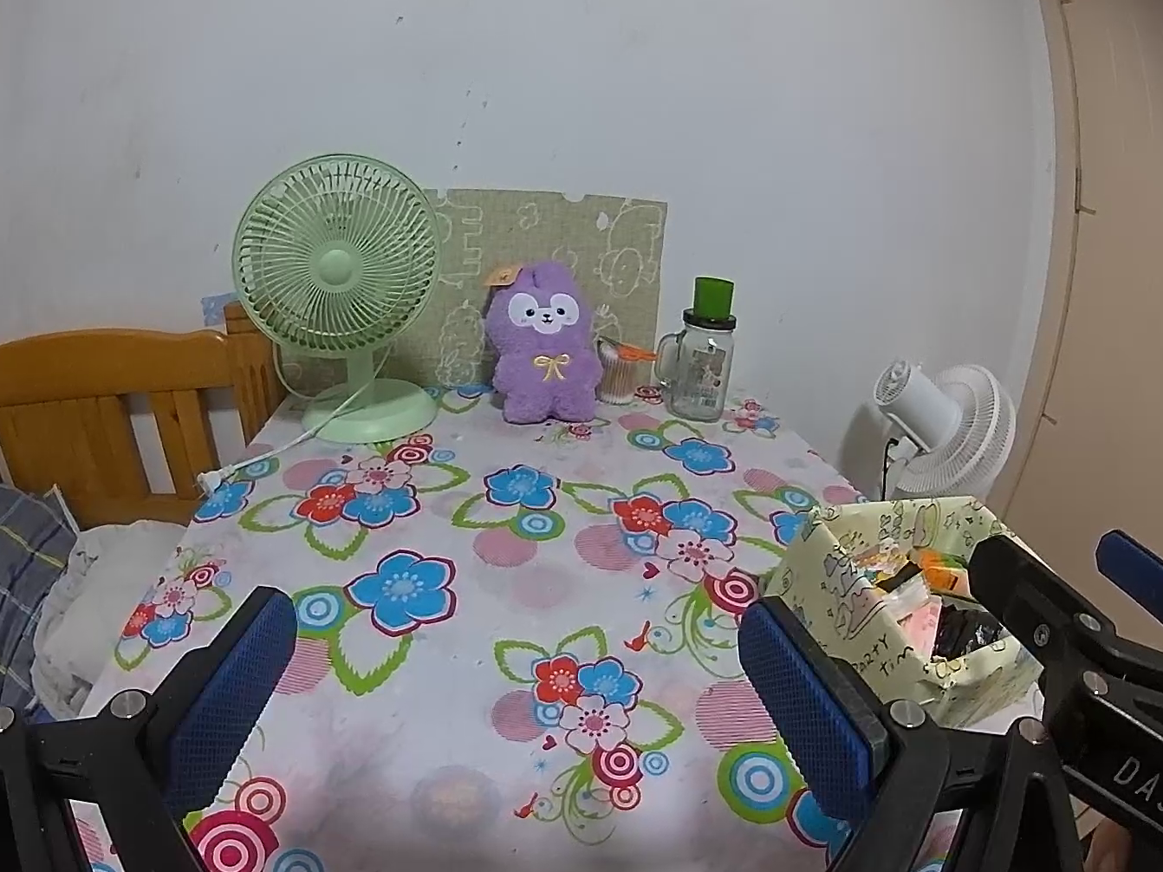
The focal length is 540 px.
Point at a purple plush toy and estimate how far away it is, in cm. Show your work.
Position in the image: (549, 367)
Endpoints: (498, 350), (591, 338)
Size in pixels = √((591 − 498)² + (350 − 338)²) = 94 px
Physical size ≈ 12.3 cm
Distance from the camera = focal length × physical size / size in pixels = 540 × 12.3 / 94 = 70.7 cm
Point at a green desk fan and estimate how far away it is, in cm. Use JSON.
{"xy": [337, 250], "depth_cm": 47.5}
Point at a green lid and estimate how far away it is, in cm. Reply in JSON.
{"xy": [713, 293], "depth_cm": 63.6}
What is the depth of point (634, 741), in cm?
27.2
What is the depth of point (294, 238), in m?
0.469
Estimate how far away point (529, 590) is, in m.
0.396
